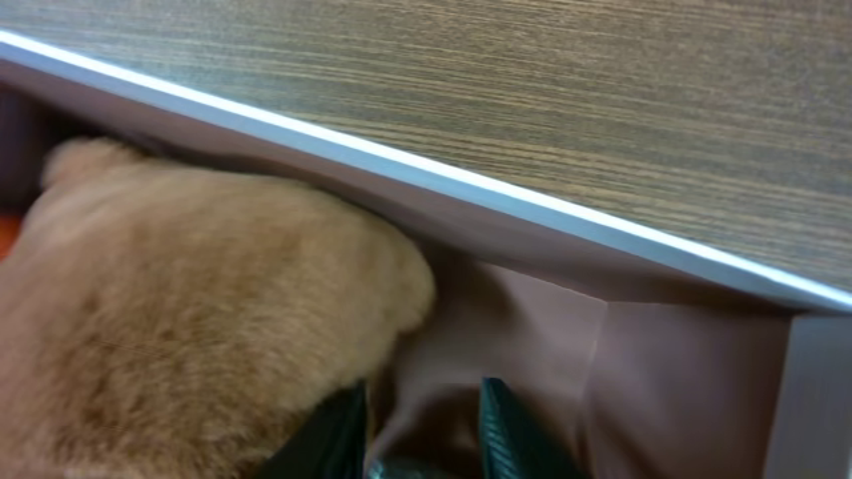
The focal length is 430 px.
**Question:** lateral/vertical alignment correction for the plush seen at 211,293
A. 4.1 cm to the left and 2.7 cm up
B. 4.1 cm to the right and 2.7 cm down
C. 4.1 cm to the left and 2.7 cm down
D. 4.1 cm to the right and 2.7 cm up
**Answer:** A. 4.1 cm to the left and 2.7 cm up

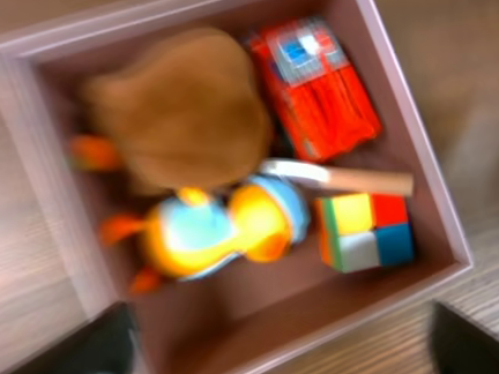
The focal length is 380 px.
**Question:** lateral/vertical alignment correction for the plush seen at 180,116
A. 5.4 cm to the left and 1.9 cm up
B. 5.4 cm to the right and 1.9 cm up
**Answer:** A. 5.4 cm to the left and 1.9 cm up

